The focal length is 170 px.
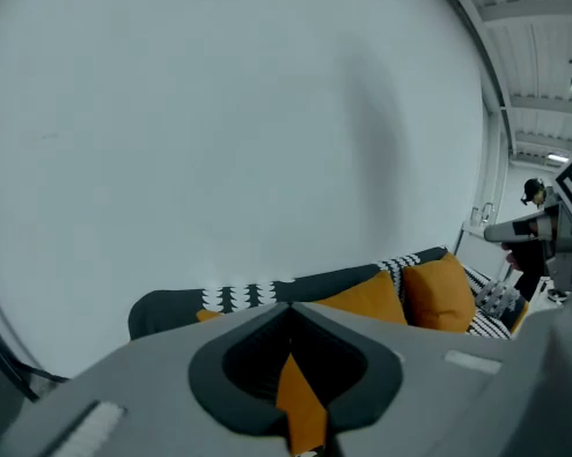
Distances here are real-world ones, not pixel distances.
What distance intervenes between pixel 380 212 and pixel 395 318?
351 millimetres

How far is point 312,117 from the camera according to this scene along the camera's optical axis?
381mm

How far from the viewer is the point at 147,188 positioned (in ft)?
0.993

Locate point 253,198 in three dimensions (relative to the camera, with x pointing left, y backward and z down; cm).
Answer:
(7.6, -39.3, -6.9)

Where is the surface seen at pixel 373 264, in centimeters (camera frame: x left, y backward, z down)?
(-33.2, -61.7, 13.9)

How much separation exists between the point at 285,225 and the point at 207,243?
0.631ft

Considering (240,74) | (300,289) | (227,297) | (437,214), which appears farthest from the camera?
(437,214)

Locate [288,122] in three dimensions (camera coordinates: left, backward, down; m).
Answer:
(-0.005, -0.367, -0.247)

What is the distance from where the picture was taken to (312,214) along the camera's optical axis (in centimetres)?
46.4

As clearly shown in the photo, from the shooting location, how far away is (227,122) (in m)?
0.322

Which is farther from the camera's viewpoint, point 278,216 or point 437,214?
point 437,214

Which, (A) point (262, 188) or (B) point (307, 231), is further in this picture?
(B) point (307, 231)

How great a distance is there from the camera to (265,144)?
0.365 metres

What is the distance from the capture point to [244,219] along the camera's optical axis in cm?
40.1

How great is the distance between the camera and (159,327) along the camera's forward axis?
1.048 feet

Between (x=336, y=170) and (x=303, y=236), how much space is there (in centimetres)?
20.3

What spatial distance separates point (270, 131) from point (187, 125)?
0.579ft

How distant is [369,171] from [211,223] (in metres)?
0.475

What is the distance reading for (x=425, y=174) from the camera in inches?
24.42

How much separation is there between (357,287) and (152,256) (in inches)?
20.69

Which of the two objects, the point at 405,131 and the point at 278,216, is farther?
the point at 405,131

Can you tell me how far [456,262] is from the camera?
0.686 meters

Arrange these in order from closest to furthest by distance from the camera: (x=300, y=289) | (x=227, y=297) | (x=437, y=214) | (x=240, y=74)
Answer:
(x=240, y=74)
(x=227, y=297)
(x=300, y=289)
(x=437, y=214)
